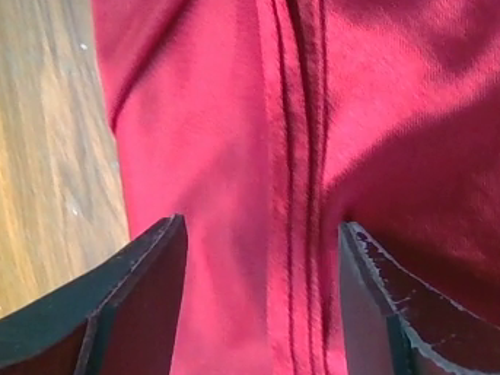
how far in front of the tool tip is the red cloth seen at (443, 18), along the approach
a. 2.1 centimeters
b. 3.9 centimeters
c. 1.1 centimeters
a

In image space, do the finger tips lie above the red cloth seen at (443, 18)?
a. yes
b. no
b

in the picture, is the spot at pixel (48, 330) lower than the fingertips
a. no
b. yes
b

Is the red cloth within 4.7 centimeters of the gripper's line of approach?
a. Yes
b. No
b

